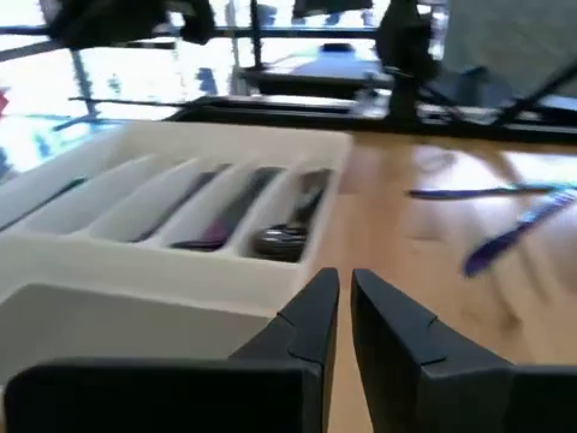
Query: What depth would a depth sensor at the camera report for the spot at pixel (393, 167)? Answer in cm. Format: JSON
Result: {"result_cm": 52.3}
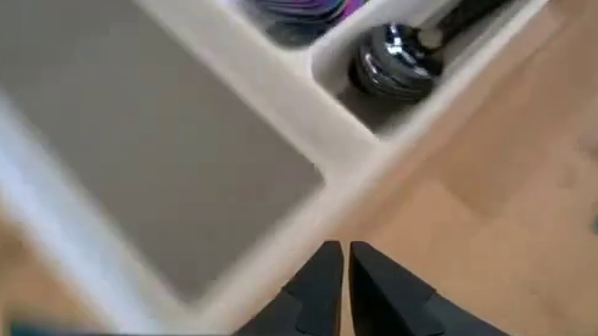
Query: What depth would a depth sensor at the camera report for the spot at pixel (492, 78)? Answer in cm. Format: JSON
Result: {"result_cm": 25.4}
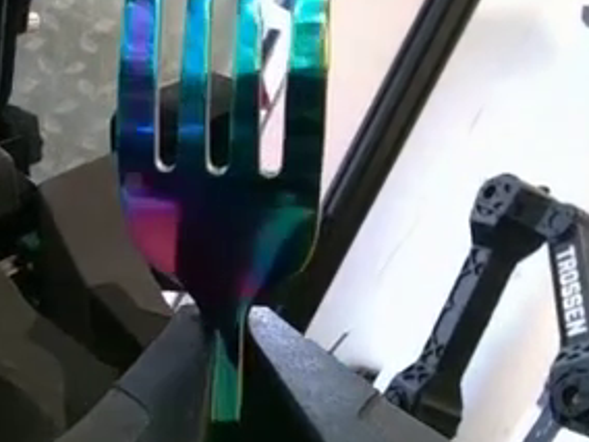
Query: What depth would a depth sensor at the camera report for the spot at pixel (135, 71)? Answer in cm. Format: JSON
Result: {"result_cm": 8.4}
